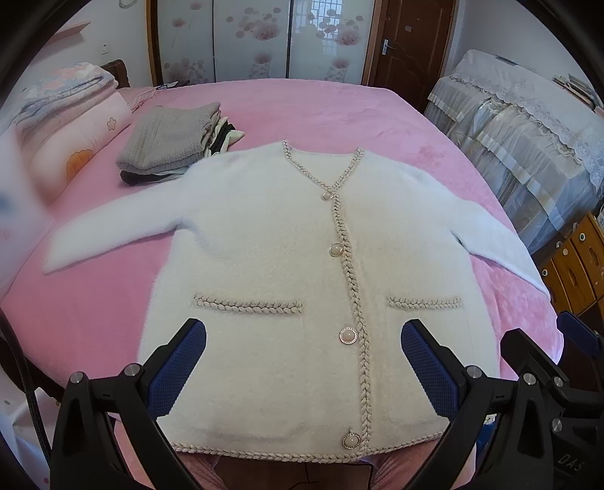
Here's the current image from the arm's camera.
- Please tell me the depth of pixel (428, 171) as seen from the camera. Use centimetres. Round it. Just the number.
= 54
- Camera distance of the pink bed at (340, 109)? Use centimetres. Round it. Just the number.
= 80
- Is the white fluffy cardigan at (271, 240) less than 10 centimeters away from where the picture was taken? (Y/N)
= N
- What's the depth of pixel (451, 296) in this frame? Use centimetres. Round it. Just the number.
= 31
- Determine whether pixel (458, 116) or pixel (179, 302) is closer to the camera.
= pixel (179, 302)
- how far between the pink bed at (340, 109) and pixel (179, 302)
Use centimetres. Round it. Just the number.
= 90
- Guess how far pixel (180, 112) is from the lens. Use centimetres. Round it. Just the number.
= 53
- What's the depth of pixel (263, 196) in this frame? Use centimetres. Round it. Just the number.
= 42
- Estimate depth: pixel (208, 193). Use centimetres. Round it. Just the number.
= 41
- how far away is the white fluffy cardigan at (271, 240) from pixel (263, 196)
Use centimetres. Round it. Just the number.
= 11
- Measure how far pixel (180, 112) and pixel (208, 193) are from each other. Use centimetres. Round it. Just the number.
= 38
